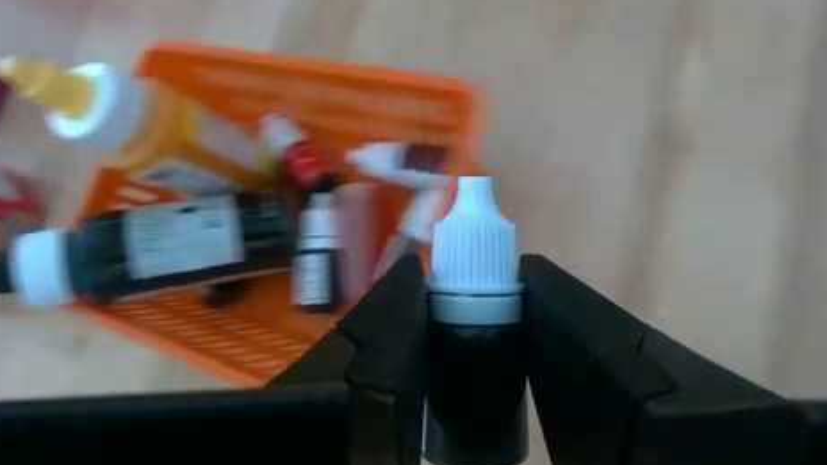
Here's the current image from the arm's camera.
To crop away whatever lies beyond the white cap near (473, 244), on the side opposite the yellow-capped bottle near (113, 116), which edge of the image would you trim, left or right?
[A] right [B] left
[A] right
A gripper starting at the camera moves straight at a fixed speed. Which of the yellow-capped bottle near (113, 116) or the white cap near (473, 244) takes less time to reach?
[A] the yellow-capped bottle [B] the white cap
[B] the white cap
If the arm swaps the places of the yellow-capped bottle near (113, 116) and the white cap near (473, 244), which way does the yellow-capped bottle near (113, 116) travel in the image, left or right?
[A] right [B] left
[A] right
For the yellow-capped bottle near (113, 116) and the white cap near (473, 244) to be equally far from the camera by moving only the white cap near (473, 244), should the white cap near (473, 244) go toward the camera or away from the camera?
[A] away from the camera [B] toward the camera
[A] away from the camera
